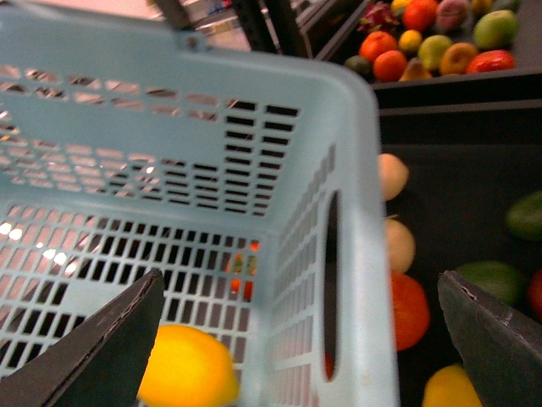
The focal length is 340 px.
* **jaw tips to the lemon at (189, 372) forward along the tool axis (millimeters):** 67
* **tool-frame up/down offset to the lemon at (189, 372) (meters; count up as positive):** -0.144
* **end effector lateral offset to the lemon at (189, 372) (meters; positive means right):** -0.064
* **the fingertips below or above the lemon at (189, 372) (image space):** above
